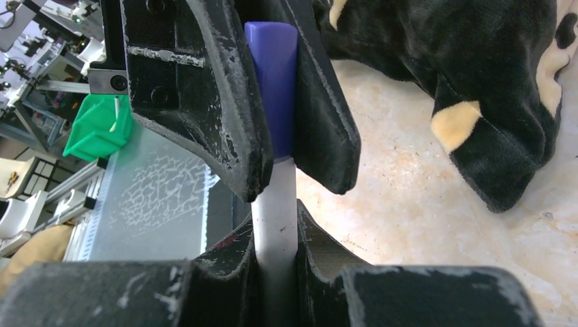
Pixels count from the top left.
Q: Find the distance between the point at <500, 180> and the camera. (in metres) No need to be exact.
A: 0.24 metres
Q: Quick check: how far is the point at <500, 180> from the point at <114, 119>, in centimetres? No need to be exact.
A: 89 centimetres
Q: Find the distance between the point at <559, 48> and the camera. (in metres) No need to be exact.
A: 0.26 metres
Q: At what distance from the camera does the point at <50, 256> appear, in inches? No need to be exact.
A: 27 inches
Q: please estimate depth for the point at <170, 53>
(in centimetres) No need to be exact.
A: 9 centimetres
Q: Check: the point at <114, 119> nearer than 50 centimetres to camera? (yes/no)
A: no
